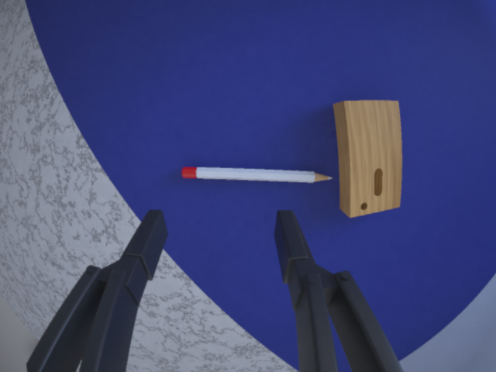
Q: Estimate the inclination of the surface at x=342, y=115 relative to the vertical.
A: about 1 degree
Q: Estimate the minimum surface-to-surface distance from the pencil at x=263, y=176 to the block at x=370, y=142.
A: about 0.01 meters
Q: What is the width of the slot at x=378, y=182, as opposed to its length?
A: about 0.01 meters
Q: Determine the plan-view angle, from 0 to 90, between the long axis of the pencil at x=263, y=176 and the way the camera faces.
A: about 86 degrees
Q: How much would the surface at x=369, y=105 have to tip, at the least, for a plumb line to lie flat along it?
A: about 90 degrees
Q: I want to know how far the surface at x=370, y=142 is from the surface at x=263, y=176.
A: about 0.10 meters
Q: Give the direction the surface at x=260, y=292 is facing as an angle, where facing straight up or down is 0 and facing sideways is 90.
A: about 0 degrees
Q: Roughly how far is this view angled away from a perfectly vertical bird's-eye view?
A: about 14 degrees
